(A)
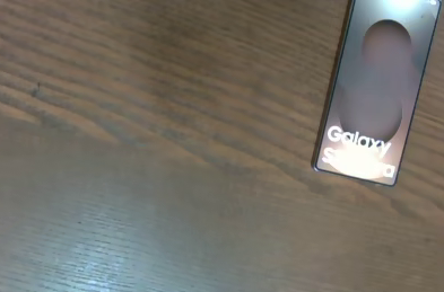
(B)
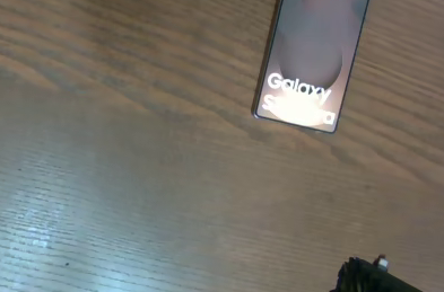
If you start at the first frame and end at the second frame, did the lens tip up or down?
down

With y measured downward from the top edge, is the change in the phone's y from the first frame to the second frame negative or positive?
negative

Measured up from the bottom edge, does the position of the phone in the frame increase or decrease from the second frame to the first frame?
decrease

